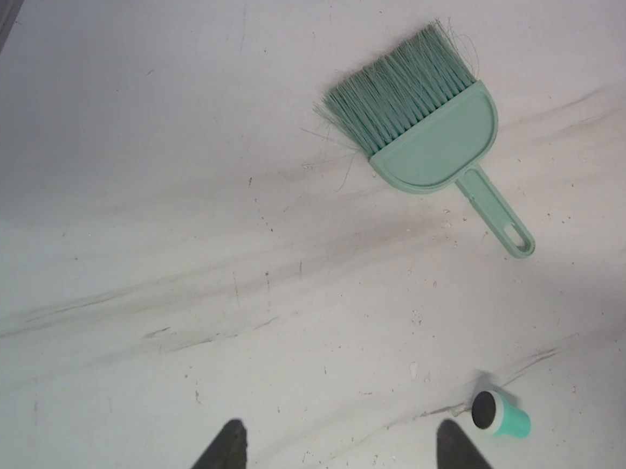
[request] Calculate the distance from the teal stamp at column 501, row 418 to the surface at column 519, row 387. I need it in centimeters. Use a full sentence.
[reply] Measured in 3D, the distance from the teal stamp at column 501, row 418 to the surface at column 519, row 387 is 4.2 cm.
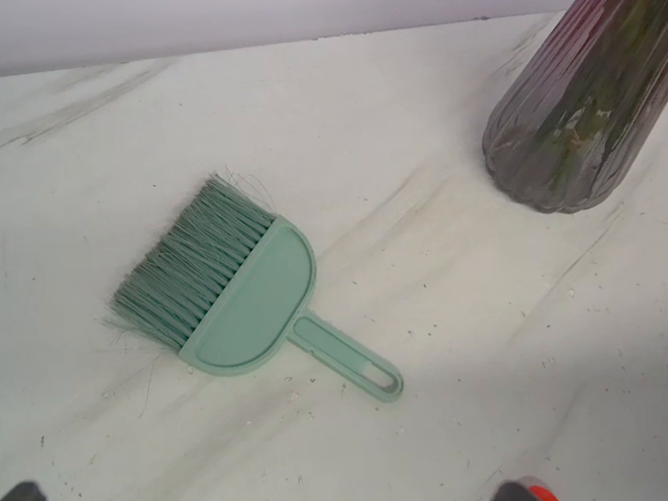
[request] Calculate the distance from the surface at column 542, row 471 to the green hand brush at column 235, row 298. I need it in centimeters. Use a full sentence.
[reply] Measured in 3D, the distance from the surface at column 542, row 471 to the green hand brush at column 235, row 298 is 21.5 cm.
